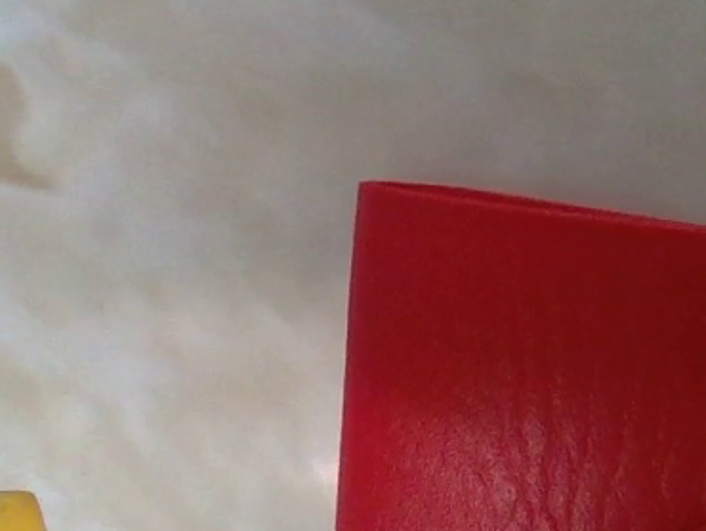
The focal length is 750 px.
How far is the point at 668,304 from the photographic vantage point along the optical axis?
0.09m

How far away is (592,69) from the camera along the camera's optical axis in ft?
0.33

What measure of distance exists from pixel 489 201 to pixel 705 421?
3.9 cm

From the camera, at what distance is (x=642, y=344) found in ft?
0.30

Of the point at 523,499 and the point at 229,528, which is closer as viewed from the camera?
the point at 523,499

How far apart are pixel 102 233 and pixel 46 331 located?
27 millimetres

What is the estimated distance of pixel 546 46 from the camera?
4.02 inches

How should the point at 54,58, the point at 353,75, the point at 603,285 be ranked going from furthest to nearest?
the point at 54,58 > the point at 353,75 > the point at 603,285

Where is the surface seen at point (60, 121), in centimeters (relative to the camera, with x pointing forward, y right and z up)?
(14.1, -5.4, 2.7)

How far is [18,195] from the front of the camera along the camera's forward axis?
15.0 cm

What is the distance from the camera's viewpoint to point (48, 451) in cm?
16.2

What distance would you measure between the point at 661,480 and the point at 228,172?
3.21 inches

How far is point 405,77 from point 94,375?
0.285ft

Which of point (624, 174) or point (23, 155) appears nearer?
point (624, 174)

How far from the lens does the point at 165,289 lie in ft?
0.46

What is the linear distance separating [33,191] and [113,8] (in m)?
0.04

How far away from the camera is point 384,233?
0.10 meters

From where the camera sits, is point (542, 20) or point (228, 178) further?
point (228, 178)

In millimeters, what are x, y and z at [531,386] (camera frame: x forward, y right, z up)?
(99, 24, -16)

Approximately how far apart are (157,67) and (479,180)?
0.06 meters

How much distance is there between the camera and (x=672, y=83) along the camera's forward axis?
96 millimetres

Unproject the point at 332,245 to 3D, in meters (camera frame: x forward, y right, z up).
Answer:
(0.123, -0.003, 0.003)

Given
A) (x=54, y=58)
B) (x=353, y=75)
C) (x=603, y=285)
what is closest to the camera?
(x=603, y=285)
